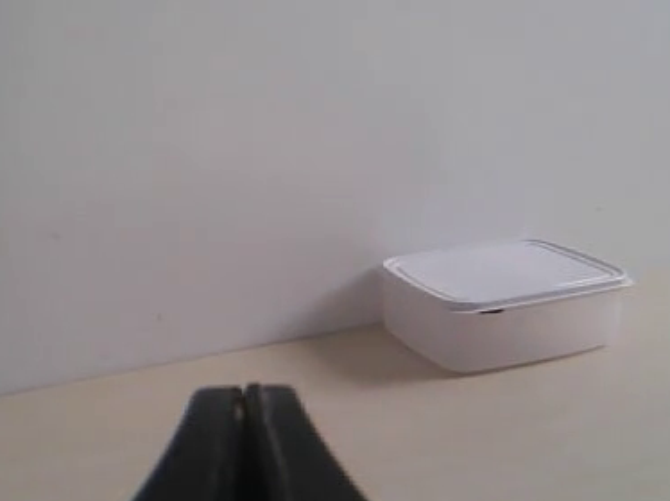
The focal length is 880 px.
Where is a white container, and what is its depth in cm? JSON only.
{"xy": [482, 308], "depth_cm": 68.0}
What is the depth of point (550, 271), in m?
0.750
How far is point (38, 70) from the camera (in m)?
0.640
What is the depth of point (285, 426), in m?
0.102
